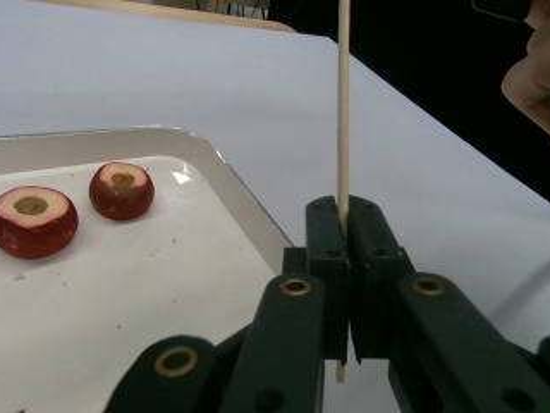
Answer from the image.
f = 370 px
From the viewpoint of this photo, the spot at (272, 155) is 28.2 centimetres away.
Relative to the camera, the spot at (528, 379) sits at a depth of 4.6 centimetres.
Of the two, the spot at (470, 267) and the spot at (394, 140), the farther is the spot at (394, 140).
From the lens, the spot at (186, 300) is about 17.1 centimetres away.
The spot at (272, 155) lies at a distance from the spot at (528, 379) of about 24.6 centimetres.
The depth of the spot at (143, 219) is 19.8 centimetres.
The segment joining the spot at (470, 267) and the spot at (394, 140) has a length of 16.1 centimetres.
